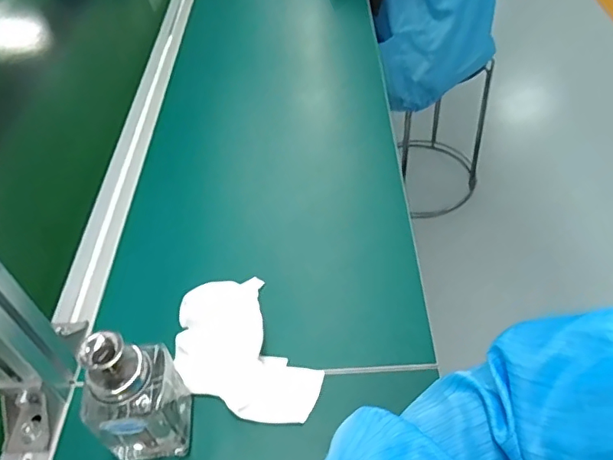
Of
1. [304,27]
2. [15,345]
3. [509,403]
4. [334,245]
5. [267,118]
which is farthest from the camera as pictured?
[334,245]

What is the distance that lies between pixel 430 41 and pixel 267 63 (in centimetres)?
38.7

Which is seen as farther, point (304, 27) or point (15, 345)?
point (304, 27)

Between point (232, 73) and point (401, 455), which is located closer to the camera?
point (401, 455)

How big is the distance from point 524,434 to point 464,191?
1.333m

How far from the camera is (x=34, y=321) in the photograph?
383 millimetres

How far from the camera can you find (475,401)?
1.077ft

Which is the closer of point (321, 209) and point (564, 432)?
point (564, 432)

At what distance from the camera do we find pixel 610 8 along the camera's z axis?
2153mm

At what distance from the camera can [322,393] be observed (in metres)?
0.406

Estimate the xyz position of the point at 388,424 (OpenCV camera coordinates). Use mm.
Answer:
(53, 125, 328)

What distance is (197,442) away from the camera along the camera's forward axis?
0.382m

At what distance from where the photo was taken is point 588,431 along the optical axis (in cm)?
25.4

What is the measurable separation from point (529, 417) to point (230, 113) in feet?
3.716

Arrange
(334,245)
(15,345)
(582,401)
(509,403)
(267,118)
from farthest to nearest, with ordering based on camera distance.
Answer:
(334,245)
(267,118)
(15,345)
(509,403)
(582,401)

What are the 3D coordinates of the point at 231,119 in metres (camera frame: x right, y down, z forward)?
(-0.183, -0.269, 1.316)

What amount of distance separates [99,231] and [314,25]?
84.1 cm

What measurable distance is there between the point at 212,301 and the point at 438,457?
22.2 centimetres

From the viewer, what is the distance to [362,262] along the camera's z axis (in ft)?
4.966

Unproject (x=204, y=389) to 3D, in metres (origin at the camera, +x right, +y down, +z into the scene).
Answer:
(-0.080, 0.126, 0.407)

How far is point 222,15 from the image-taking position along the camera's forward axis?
1.166 metres

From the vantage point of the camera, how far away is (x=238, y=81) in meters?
1.268

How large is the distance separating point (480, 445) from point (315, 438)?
0.408ft
